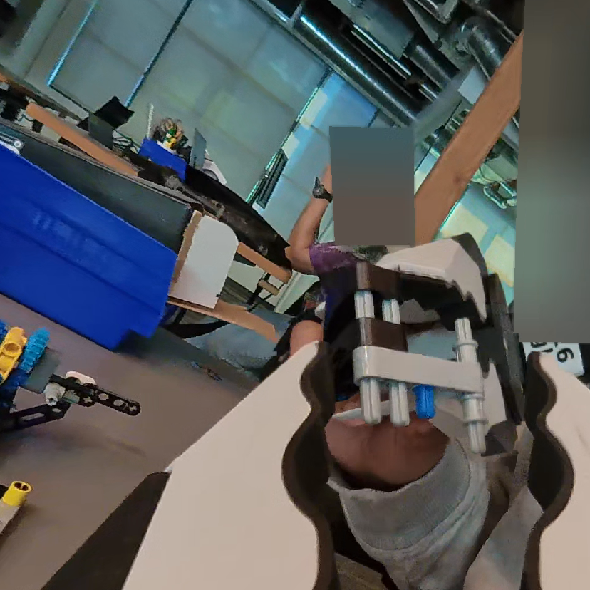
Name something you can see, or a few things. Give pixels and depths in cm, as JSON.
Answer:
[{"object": "yellow pin", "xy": [18, 494], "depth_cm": 26.2}]

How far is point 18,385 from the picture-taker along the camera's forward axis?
31.2cm

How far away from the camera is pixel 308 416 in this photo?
0.106 meters

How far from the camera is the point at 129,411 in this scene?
35.4 cm

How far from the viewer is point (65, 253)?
527 mm

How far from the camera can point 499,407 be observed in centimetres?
20.9

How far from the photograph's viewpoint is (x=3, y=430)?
1.057ft

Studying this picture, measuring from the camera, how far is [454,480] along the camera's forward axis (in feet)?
0.948
